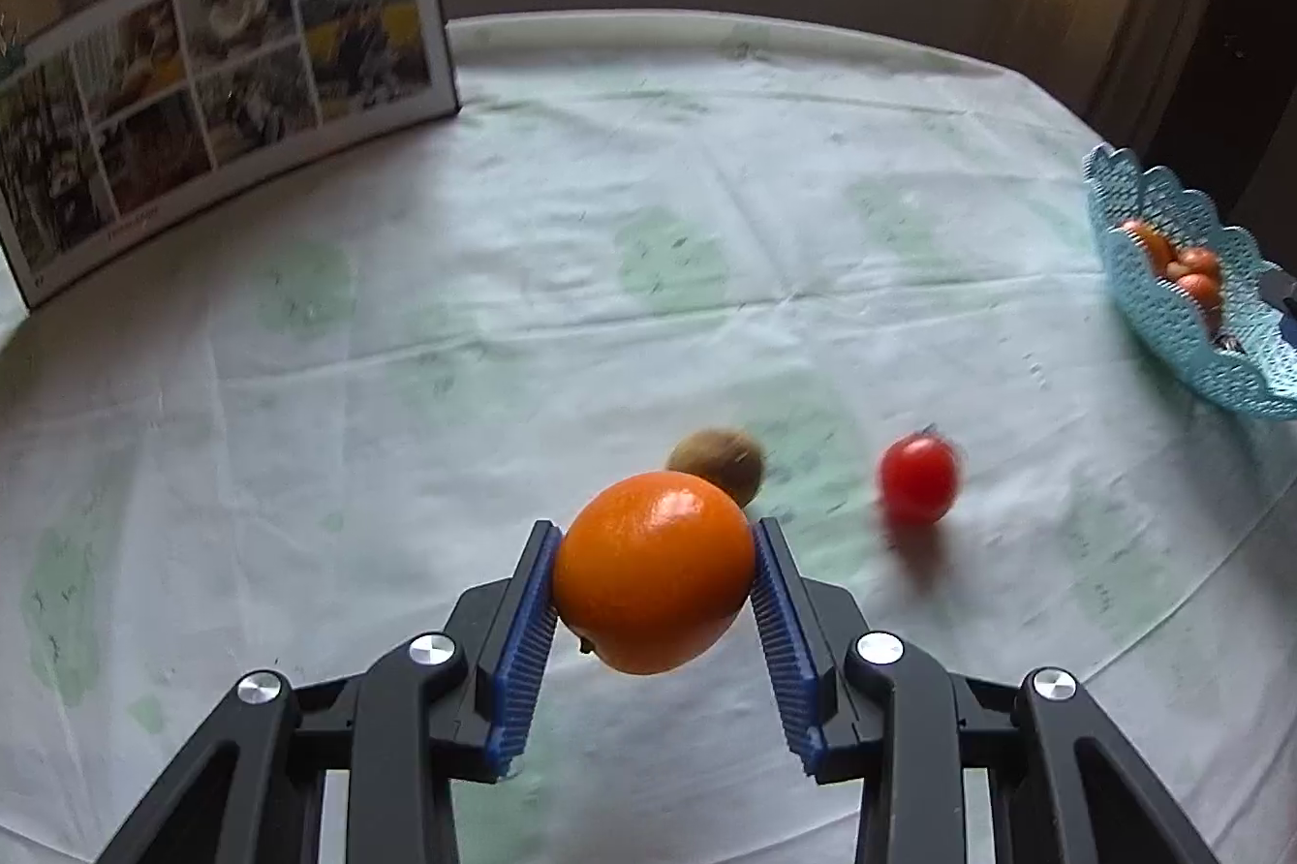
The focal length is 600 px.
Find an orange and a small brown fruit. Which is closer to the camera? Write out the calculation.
Orange: at (653, 568), depth ≈ 9.7 cm
Small brown fruit: at (723, 454), depth ≈ 15.8 cm
Compare the depths: 9.7 < 15.8
Closer to the camera: orange
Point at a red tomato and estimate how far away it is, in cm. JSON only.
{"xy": [916, 477], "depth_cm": 16.1}
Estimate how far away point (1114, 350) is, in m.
0.237
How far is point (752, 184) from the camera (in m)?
0.282
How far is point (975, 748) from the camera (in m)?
0.060
